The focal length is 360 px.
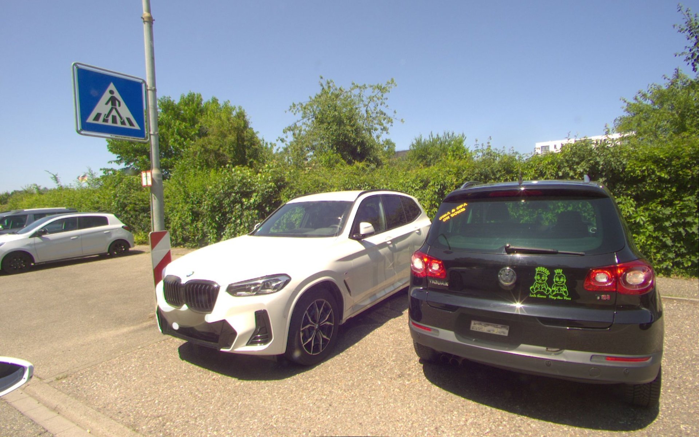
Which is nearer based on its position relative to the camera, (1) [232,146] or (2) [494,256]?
(2) [494,256]

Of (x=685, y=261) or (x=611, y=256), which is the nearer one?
(x=611, y=256)

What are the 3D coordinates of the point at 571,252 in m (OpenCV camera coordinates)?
(1.37, 0.16, 2.22)

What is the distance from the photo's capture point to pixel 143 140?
4.98 m

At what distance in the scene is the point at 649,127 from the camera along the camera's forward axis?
28.1 ft

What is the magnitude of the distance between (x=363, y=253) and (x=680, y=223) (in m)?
5.73

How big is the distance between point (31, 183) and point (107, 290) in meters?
24.7

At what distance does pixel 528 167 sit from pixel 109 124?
716 cm

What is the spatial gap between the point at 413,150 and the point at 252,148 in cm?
1531

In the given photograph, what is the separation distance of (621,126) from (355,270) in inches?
381

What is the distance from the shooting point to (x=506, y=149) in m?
7.62

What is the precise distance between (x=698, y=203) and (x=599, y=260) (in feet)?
19.1

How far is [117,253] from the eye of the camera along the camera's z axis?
11576 millimetres

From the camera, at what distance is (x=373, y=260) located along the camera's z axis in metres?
4.34

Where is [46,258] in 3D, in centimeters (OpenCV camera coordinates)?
(-856, 91, 1008)

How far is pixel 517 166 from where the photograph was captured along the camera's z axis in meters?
7.55

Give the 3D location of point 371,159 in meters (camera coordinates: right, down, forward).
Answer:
(0.99, -2.84, 16.06)

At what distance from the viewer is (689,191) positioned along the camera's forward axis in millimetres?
6111

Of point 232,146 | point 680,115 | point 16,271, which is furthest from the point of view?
point 232,146

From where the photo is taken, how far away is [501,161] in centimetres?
772

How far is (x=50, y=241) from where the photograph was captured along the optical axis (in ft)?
33.3

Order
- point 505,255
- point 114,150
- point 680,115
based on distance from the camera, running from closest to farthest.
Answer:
point 505,255 < point 680,115 < point 114,150

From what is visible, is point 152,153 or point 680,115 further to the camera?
point 152,153
